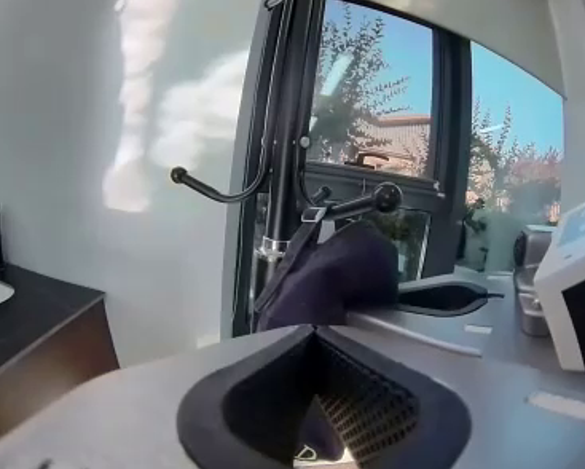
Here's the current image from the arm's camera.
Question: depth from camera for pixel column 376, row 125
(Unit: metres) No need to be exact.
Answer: 0.78 metres

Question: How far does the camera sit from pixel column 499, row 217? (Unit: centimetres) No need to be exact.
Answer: 94 centimetres

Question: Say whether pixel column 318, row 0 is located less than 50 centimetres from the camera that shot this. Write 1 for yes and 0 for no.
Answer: 1

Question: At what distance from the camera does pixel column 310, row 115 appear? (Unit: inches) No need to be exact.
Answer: 9 inches

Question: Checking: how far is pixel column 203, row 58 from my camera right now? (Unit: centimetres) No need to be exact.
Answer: 42 centimetres

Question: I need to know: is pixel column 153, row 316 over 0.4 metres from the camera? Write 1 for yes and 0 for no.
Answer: 1

